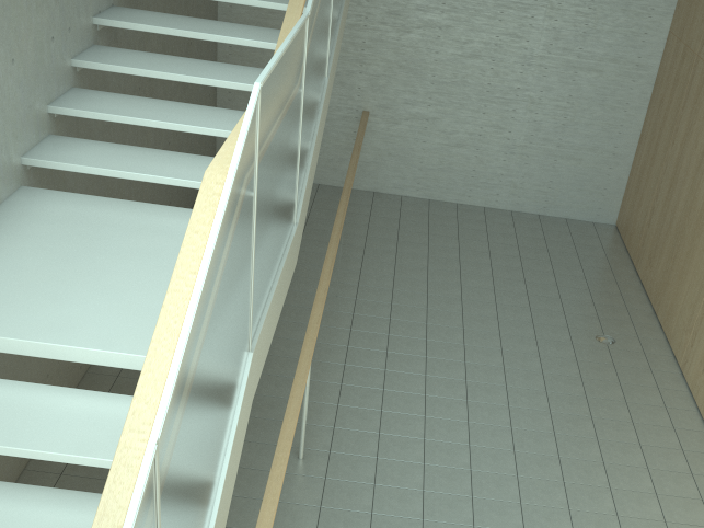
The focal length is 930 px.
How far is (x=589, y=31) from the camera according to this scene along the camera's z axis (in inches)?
424

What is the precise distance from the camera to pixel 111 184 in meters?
7.33

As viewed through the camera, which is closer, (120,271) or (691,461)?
(120,271)

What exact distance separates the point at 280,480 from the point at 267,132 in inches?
62.1

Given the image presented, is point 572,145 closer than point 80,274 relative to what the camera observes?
No

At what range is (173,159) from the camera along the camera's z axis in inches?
230

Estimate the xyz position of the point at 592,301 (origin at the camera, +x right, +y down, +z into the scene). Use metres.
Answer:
(2.33, 0.36, 9.21)

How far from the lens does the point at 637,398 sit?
745 centimetres

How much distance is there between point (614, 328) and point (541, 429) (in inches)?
87.4

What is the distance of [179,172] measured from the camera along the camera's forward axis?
5632mm

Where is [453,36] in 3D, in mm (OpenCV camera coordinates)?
(1083, -2277, 10892)

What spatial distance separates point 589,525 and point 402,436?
1478mm

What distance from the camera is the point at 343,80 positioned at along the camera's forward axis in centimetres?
1114

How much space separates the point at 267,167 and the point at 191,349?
145 cm

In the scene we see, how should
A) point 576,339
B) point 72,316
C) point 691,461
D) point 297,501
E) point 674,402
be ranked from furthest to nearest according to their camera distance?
1. point 576,339
2. point 674,402
3. point 691,461
4. point 297,501
5. point 72,316

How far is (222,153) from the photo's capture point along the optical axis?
3753mm

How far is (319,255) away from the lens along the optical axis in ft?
31.2

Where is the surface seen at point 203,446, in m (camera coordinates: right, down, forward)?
(-0.48, 0.56, 2.94)

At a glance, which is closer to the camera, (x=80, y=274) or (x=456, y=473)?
(x=80, y=274)

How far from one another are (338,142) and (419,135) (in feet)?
3.01

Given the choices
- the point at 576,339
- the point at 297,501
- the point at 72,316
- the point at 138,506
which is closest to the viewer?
the point at 138,506

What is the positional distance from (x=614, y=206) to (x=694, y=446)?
4.96 m

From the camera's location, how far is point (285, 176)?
4620 mm
